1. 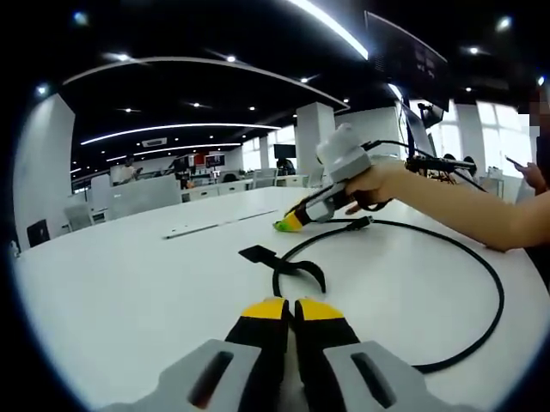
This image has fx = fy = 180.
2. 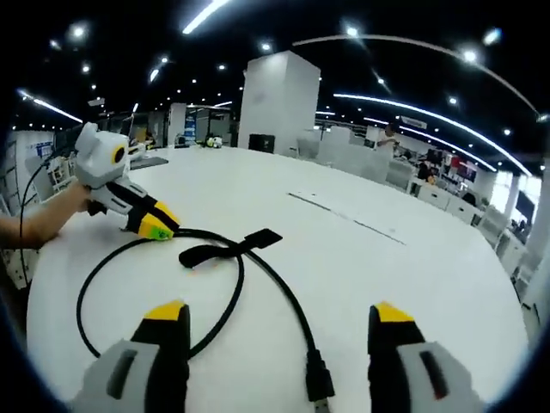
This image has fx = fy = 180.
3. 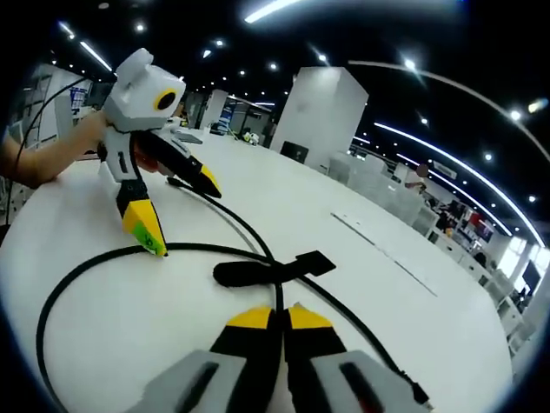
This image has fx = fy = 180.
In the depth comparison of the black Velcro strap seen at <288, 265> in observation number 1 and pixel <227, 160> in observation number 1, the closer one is the black Velcro strap seen at <288, 265> in observation number 1.
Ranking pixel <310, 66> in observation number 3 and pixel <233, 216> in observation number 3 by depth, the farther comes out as pixel <310, 66> in observation number 3.
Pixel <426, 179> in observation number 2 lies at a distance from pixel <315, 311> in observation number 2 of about 3.309 meters.
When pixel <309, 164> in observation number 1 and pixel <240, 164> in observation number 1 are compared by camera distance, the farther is pixel <240, 164> in observation number 1.
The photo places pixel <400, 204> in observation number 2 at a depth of 0.517 meters.
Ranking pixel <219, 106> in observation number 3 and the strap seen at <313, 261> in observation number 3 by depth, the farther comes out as pixel <219, 106> in observation number 3.
